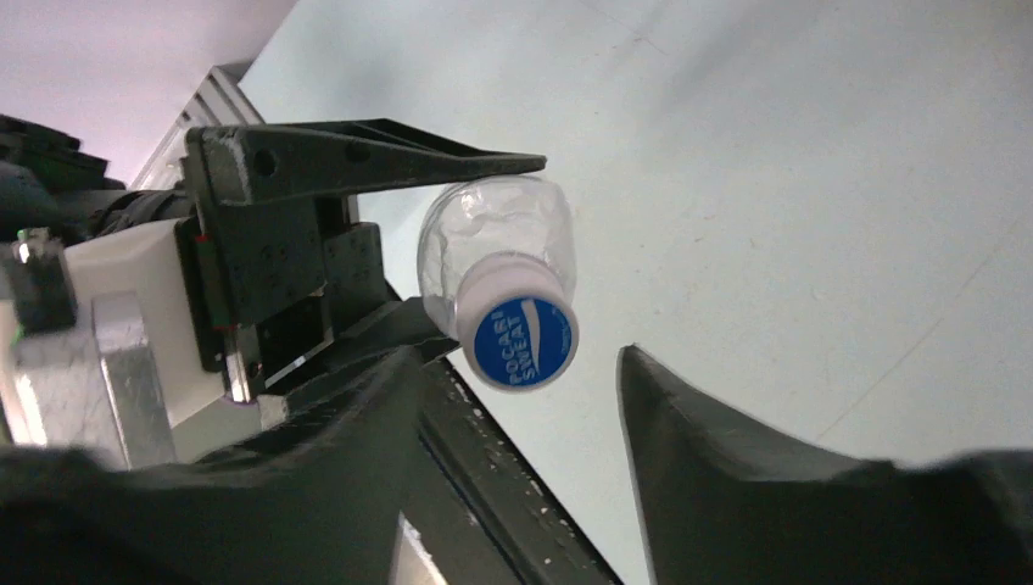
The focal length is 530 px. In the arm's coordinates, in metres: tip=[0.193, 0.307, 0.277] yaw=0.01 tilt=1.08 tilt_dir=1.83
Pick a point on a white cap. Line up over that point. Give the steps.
White cap: at (514, 313)
Going straight down, the gripper lands at: (518, 356)
Offset right in the image ~ 0.009 m
Offset up in the image ~ 0.010 m
Image right, in the arm's axes = (cos(yaw), sin(yaw)) = (cos(0.01), sin(0.01)) = (1.000, 0.010)
Image up, in the arm's axes = (-sin(yaw), cos(yaw)) = (-0.010, 1.000)
Move = offset right * image right + offset up * image up = 0.009 * (1.000, 0.010) + 0.010 * (-0.010, 1.000) = (0.009, 0.010) m
New position = tip + move = (0.193, 0.307) + (0.009, 0.010) = (0.202, 0.317) m
Distance to move = sqrt(0.009**2 + 0.010**2) = 0.013 m
Lined up before moving (within 0.02 m)? 0.013 < 0.02, so yes
